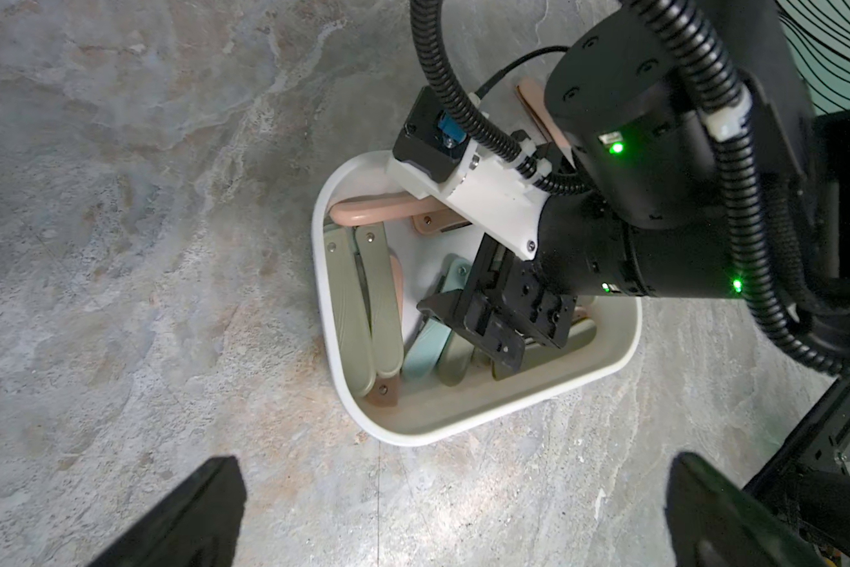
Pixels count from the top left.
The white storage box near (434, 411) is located 20 cm from the end effector's fingertips.
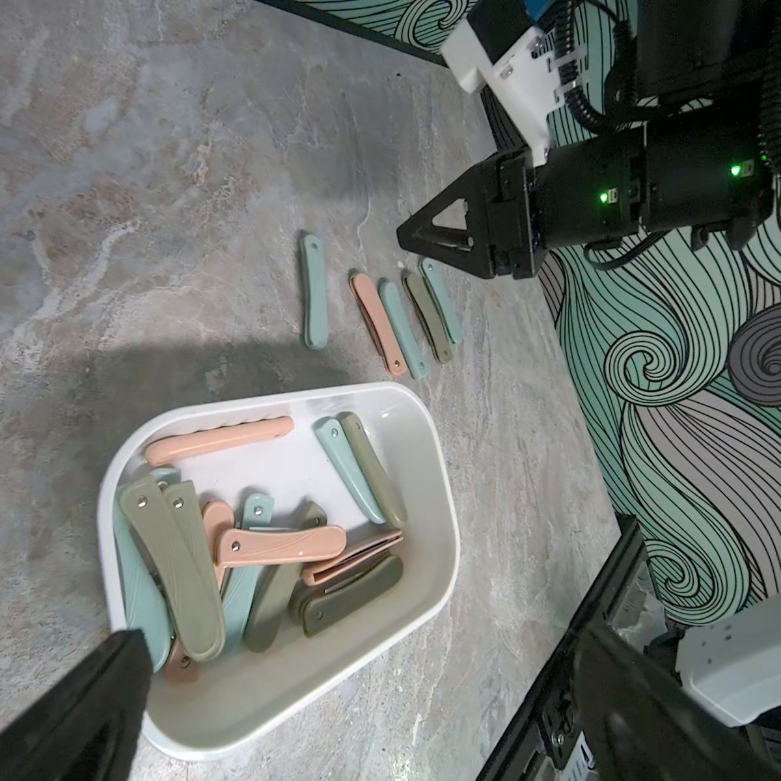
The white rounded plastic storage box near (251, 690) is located 22 cm from the end effector's fingertips.
